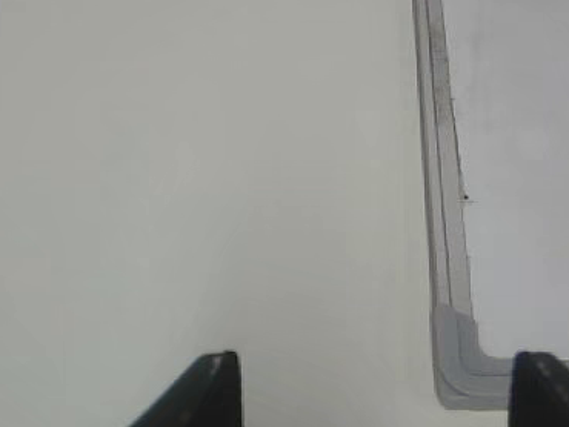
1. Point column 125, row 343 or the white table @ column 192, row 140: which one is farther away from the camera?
That's the white table @ column 192, row 140.
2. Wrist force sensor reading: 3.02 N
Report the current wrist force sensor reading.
The wrist force sensor reads 3.02 N.
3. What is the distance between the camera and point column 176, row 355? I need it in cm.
I'd estimate 38.5 centimetres.
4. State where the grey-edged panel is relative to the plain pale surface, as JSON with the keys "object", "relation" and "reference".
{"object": "grey-edged panel", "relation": "to the right of", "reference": "plain pale surface"}
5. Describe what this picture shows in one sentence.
A plain pale surface fills most of the view, with a grey-framed white panel with a rounded corner at the right and two dark gripper fingers at the bottom edge.
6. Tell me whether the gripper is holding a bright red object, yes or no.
No, it isn't.
